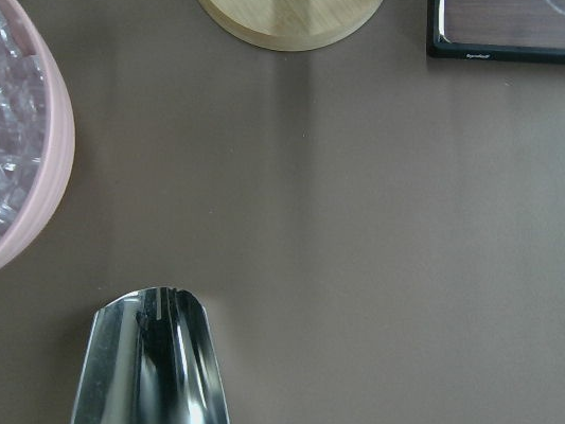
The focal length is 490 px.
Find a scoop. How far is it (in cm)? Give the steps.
Position in the image: (148, 409)
Endpoints: (81, 377), (219, 377)
Size in the image = 219 - 81 = 138 px
Physical size: about 8.4 cm
Distance = focal length * physical size / size in the image = 490 * 8.4 / 138 = 29.8 cm
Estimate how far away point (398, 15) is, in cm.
34.7
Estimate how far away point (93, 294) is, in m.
0.327
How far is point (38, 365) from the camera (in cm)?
32.2
